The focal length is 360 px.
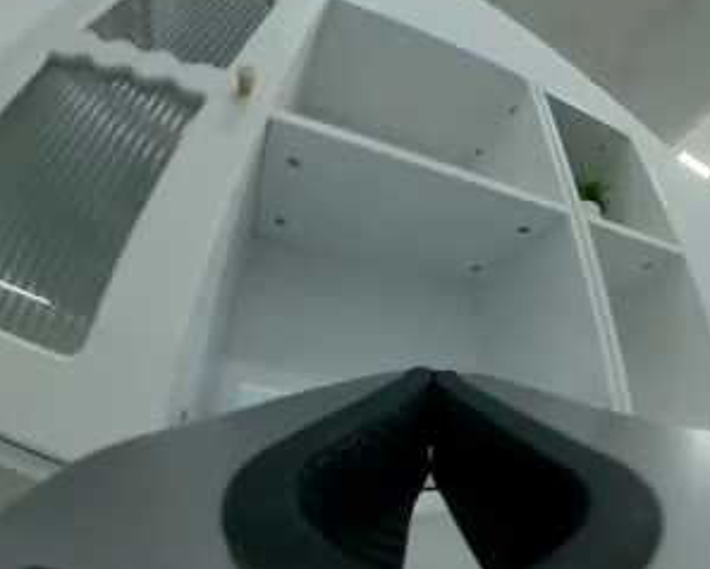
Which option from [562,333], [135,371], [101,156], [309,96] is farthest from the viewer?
[309,96]

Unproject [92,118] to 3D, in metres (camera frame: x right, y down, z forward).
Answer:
(-0.235, -0.129, 0.265)

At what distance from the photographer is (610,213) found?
63.4 cm

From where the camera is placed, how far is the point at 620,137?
60.3 centimetres

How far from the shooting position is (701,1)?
197.8 centimetres

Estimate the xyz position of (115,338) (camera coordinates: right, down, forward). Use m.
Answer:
(-0.149, 0.039, 0.218)

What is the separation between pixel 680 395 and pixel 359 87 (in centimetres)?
78.4

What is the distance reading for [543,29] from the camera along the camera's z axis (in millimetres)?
3094

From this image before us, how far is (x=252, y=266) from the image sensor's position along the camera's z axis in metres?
0.520

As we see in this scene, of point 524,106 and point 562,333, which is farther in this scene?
point 524,106

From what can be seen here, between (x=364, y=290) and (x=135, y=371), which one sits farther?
(x=364, y=290)

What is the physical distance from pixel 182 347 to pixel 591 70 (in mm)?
4941

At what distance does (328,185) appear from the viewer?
0.417m

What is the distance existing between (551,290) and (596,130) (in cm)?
44.1

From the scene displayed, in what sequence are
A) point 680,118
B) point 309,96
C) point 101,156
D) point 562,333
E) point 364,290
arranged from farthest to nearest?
1. point 680,118
2. point 309,96
3. point 364,290
4. point 562,333
5. point 101,156

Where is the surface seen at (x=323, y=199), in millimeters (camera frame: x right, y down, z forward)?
(-40, -104, 444)

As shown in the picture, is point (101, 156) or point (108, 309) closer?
point (108, 309)

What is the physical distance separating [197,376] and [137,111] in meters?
0.232

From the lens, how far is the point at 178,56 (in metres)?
0.313

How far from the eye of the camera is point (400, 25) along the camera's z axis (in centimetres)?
48.8

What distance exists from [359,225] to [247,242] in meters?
0.148

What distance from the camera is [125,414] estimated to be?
0.205m

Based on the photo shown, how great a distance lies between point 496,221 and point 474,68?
316 mm
